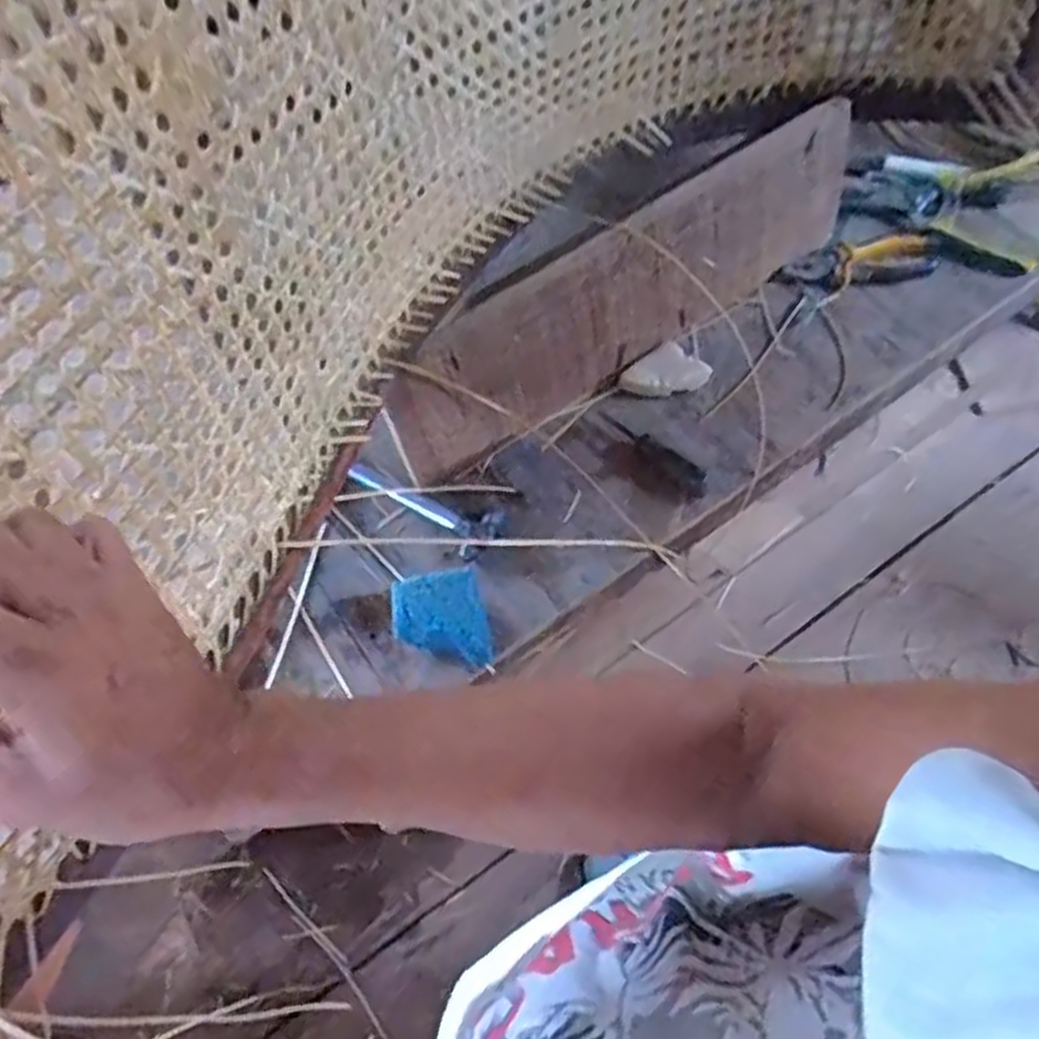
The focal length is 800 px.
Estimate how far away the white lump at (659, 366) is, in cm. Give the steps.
Endpoints: (617, 386), (712, 370)
Real size ≈ 9.4 cm
Size in the image = sqrt((712 - 617)^2 + (386 - 370)^2) = 96 px
Depth = focal length * real size / size in the image = 800 * 9.4 / 96 = 78.3 cm
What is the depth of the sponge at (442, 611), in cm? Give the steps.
Endpoints: (391, 619), (489, 619)
Real size ≈ 8.4 cm
Size in the image = 489 - 391 = 98 px
Depth = focal length * real size / size in the image = 800 * 8.4 / 98 = 68.6 cm
